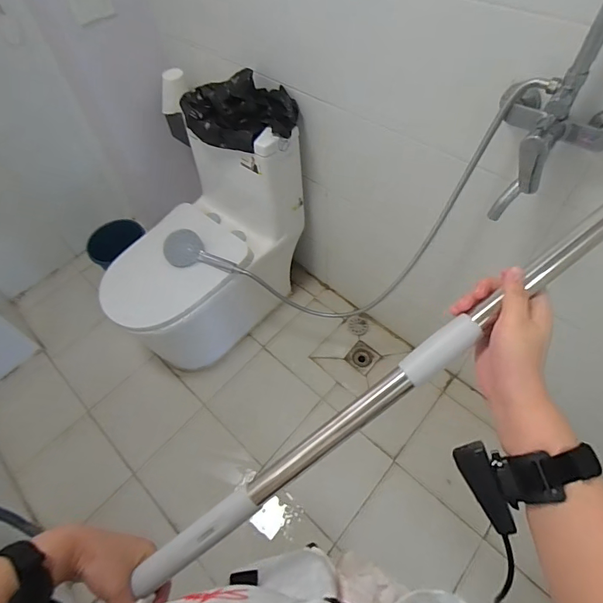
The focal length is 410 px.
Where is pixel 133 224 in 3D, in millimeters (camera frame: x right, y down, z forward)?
(-661, -305, 1544)

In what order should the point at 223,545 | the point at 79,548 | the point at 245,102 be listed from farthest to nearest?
1. the point at 223,545
2. the point at 245,102
3. the point at 79,548

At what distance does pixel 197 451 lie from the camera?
1.462 meters

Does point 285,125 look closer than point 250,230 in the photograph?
Yes

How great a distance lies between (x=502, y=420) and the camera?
0.367 meters

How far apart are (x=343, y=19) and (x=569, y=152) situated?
0.656 m

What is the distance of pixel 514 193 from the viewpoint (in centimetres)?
73.6

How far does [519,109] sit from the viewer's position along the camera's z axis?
0.672 m

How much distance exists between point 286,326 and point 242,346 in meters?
0.185

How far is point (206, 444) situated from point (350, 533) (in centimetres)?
55.2

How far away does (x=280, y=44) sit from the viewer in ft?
3.651

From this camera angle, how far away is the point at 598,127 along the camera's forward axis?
61.9 centimetres

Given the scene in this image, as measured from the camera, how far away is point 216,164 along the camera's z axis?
1283 millimetres

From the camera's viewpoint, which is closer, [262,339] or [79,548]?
[79,548]

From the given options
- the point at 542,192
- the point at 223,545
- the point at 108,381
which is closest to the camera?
the point at 542,192

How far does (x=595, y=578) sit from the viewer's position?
300 millimetres

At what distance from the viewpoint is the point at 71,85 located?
139.6 cm

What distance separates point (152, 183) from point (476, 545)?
180.0 cm

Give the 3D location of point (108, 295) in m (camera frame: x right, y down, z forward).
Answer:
(-0.581, -0.024, 1.203)

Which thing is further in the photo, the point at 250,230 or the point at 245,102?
the point at 250,230

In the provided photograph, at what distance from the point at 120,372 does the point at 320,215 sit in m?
0.928

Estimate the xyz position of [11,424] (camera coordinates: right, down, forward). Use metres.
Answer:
(-1.014, 0.421, 1.434)

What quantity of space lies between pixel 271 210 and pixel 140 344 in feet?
2.393
